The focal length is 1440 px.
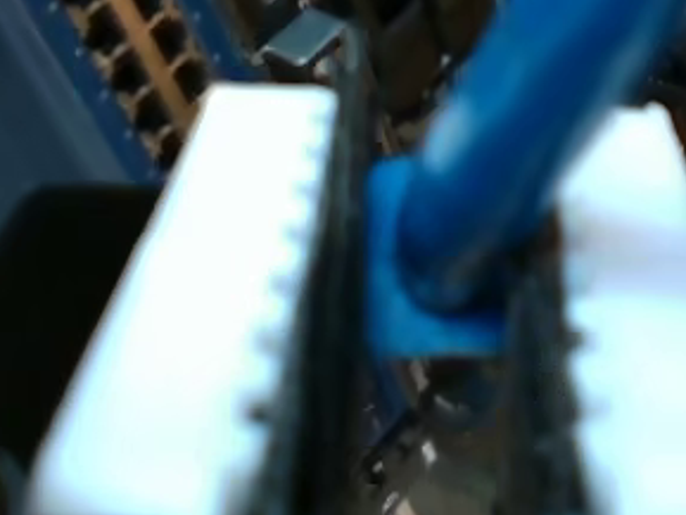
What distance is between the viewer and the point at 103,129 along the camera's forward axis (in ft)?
1.23

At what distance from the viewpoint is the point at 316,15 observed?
392 millimetres

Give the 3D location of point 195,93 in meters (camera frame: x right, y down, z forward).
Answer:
(-0.039, -0.044, 0.388)

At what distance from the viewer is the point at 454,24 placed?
17.07 inches

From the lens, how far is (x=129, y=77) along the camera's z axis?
37.3 centimetres

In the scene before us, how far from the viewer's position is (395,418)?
0.50 meters

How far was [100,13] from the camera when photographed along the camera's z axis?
1.179 feet

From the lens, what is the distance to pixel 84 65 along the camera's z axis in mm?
362

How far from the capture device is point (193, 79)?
0.39 m

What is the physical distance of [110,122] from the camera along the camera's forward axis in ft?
1.23
